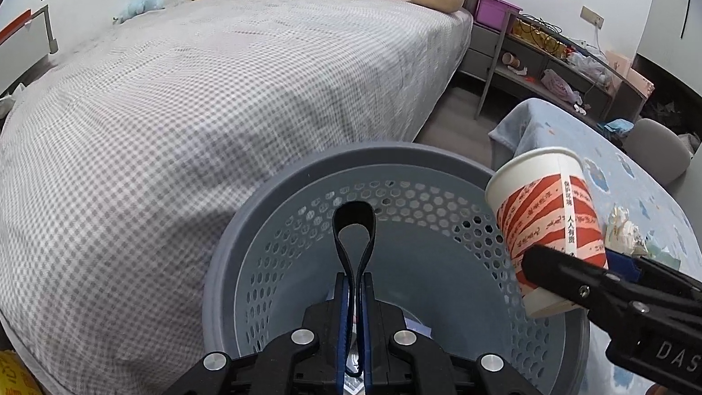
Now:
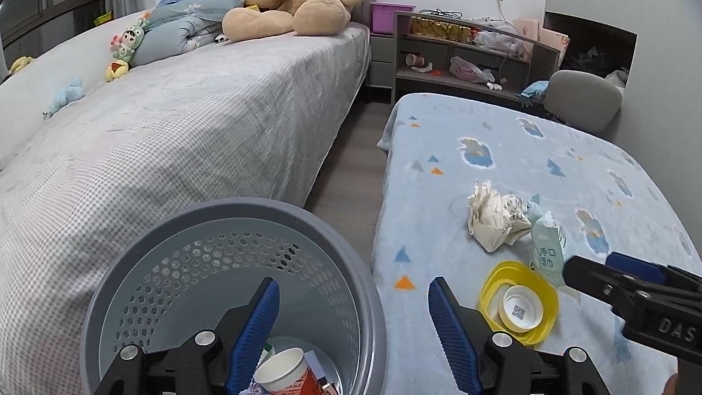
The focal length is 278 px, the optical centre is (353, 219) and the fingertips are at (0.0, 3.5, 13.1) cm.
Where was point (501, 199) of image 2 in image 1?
[631, 225]
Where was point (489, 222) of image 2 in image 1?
[623, 241]
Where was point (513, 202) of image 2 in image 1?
[637, 230]
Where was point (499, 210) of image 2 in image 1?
[631, 234]
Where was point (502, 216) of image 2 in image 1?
[632, 239]
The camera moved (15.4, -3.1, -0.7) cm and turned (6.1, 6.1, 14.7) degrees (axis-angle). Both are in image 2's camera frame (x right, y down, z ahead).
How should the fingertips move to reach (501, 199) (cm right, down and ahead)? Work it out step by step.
Same point in image 1: (631, 225)
Lens distortion: too large to triangulate
Depth ≈ 25.4 cm
Right of the camera ≈ 15.0 cm
Down from the camera ≈ -2.1 cm
From the fingertips = (right, down, depth) - fingertips = (15.0, -2.1, 25.4) - (0.0, 3.5, 13.1) = (15.0, -5.6, 12.3) cm
Between the fingers? no
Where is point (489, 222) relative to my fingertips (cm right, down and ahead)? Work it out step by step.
Same point in image 1: (623, 241)
Lens distortion: too large to triangulate
Depth ≈ 23.7 cm
Right of the camera ≈ 12.6 cm
Down from the camera ≈ 0.3 cm
From the fingertips = (right, down, depth) - fingertips = (12.6, 0.3, 23.7) - (0.0, 3.5, 13.1) = (12.6, -3.2, 10.6) cm
Between the fingers? no
